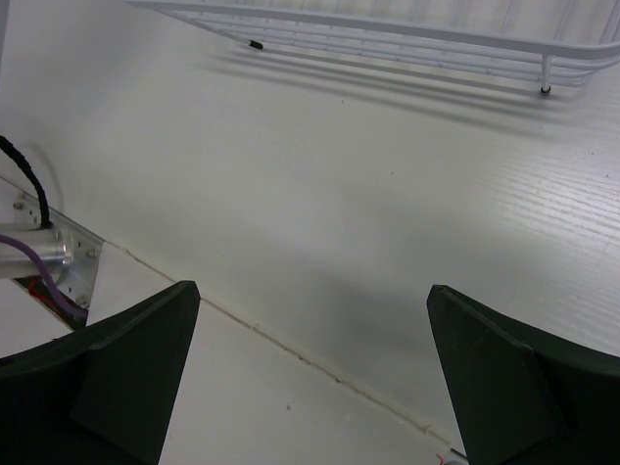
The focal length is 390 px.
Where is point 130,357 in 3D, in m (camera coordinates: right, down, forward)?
(-0.045, 0.032, 0.097)

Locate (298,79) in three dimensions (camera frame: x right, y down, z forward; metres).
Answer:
(-0.010, -0.126, 0.318)

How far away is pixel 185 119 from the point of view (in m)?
0.383

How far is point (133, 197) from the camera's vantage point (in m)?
0.421

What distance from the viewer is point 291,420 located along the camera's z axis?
0.313m

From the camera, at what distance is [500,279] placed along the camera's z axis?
0.242 m

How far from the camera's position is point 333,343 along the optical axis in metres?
0.299

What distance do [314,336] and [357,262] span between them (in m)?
0.070

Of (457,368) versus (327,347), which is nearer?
(457,368)

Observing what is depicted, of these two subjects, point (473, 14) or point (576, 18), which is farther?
point (473, 14)

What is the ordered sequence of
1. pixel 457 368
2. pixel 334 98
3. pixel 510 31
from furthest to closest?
pixel 334 98 > pixel 510 31 > pixel 457 368

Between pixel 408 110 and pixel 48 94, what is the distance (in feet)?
1.598

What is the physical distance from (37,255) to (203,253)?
0.750 ft

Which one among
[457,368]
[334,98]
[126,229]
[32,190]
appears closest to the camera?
[457,368]

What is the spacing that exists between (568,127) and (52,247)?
524 millimetres

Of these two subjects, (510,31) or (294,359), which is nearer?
(510,31)

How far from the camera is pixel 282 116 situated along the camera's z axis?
12.82 inches

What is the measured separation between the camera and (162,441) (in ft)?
0.386

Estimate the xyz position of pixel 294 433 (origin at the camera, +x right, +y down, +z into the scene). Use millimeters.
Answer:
(-13, 164, 311)

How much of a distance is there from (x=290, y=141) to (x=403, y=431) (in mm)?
237

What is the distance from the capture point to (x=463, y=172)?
10.00 inches

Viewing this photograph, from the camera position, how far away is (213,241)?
1.190 feet

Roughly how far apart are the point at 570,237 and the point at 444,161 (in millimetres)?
90
